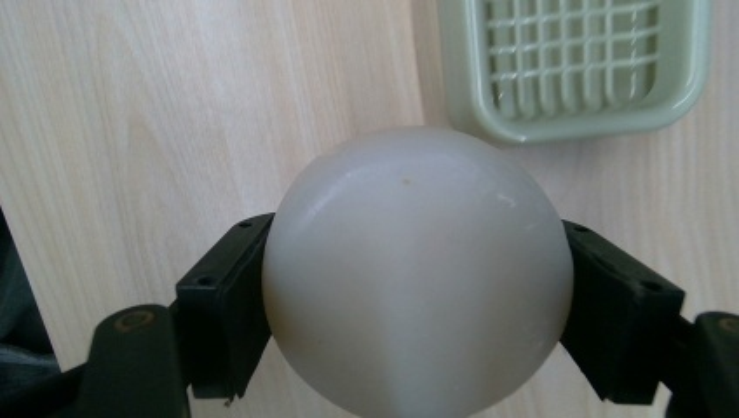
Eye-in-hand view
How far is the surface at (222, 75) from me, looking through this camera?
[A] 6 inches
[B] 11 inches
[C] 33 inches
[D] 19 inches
A
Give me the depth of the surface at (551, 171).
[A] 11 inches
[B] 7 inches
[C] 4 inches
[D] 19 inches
B
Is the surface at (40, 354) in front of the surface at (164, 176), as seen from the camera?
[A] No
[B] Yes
A
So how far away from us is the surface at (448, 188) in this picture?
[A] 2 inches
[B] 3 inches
B
